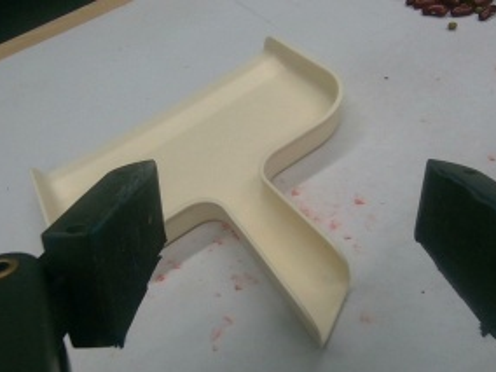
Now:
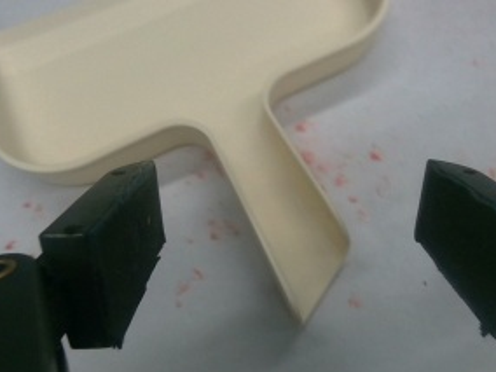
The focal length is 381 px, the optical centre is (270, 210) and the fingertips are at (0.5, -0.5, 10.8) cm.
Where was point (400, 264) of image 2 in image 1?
[398, 280]
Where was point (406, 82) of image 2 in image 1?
[372, 144]
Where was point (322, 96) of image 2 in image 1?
[308, 166]
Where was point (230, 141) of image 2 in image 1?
[241, 208]
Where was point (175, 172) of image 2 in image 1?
[199, 244]
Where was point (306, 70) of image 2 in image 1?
[291, 148]
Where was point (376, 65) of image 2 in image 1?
[345, 137]
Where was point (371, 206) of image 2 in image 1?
[363, 240]
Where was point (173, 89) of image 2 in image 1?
[191, 182]
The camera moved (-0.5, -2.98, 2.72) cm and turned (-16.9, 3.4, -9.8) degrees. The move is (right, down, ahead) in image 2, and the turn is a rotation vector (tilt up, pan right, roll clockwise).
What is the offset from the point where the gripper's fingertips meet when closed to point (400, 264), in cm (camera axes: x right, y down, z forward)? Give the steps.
Match in image 1: (398, 280)
Lens distortion: small
Corrected for the turn = (398, 280) rotated by (16.9, -3.4, 9.8) degrees = (367, 185)
Shift in y = 185 - 264 = -79 px
Pixels from centre = 185 - 210 = -25 px
Depth = (focal length * move down - pixels from centre * move ahead) / shift = (381 * (-2.98) - (-25) * 2.72) / (-79) = (-1135.38 - (-68)) / (-79) = -1067.38 / (-79) = 13.5 cm
Right of the camera = (x - centre x) * depth / focal length = (400 - 270) * 13.5 / 381 = 4.6 cm
Down from the camera = (y - centre y) * depth / focal length = (264 - 210) * 13.5 / 381 = 1.9 cm
From the fingertips = (right, down, depth) - fingertips = (4.6, 1.9, 13.5) - (0.5, -0.5, 10.8) = (4.1, 2.4, 2.7) cm
Between the fingers? no
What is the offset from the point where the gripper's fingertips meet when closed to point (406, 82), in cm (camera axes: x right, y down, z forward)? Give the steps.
Match in image 1: (372, 144)
Lens distortion: small
Corrected for the turn = (372, 144) rotated by (16.9, -3.4, 9.8) degrees = (377, 40)
Shift in y = 40 - 82 = -42 px
Pixels from centre = 40 - 210 = -170 px
Depth = (focal length * move down - pixels from centre * move ahead) / shift = (381 * (-2.98) - (-170) * 2.72) / (-42) = (-1135.38 - (-462.4)) / (-42) = -672.98 / (-42) = 16.0 cm
Right of the camera = (x - centre x) * depth / focal length = (406 - 270) * 16.0 / 381 = 5.7 cm
Down from the camera = (y - centre y) * depth / focal length = (82 - 210) * 16.0 / 381 = -5.4 cm
From the fingertips = (right, down, depth) - fingertips = (5.7, -5.4, 16.0) - (0.5, -0.5, 10.8) = (5.2, -4.9, 5.2) cm
Between the fingers? no
